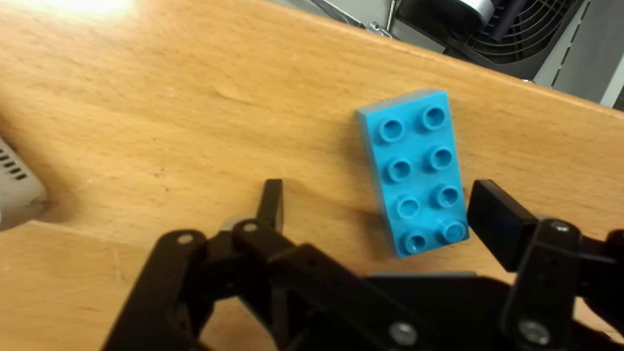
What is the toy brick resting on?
It is resting on a wooden surface.
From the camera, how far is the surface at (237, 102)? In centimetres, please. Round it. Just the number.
16
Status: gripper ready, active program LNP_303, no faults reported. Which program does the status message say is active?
LNP_303
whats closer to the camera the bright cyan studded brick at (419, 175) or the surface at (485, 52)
bright cyan studded brick at (419, 175)
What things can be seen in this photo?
A blue toy brick, black gripper fingers, a wooden tabletop, part of a white object, and some equipment in the background
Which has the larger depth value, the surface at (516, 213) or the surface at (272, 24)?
surface at (272, 24)
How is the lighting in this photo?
The scene is well lit, with a bright glare on the surface near the top left corner.
